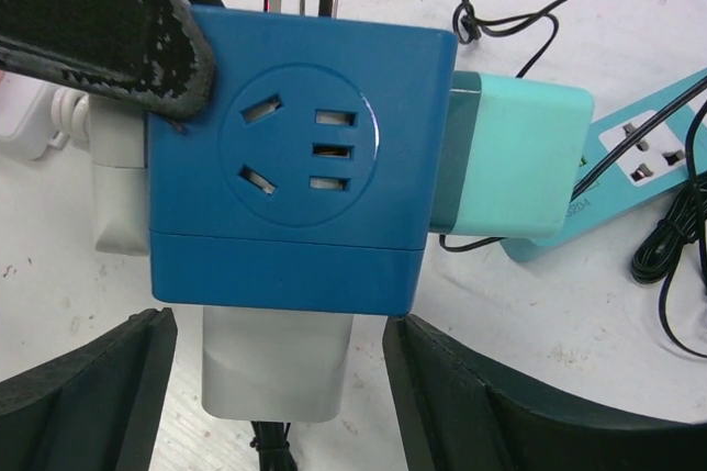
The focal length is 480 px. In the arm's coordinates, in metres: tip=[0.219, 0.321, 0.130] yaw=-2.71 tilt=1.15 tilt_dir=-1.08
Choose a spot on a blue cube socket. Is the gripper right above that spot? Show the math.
Blue cube socket: pixel (292, 180)
Going straight down, the gripper lands at: (277, 321)
Gap right in the image ≈ 0.012 m
Gap up in the image ≈ 0.019 m
Image right, in the arm's axes = (cos(yaw), sin(yaw)) = (cos(-2.71), sin(-2.71)) = (-0.908, -0.418)
Image up, in the arm's axes = (-sin(yaw), cos(yaw)) = (0.418, -0.908)
Move = gap right × image right + gap up × image up = 0.012 × (-0.908, -0.418) + 0.019 × (0.418, -0.908) = (-0.003, -0.022) m
New position = tip + move = (0.219, 0.321) + (-0.003, -0.022) = (0.216, 0.299) m
Length of the move = √((-0.003)² + (-0.022)²) = 0.022 m
Lined up (within 0.02 m)? 0.022 ≥ 0.02, so no
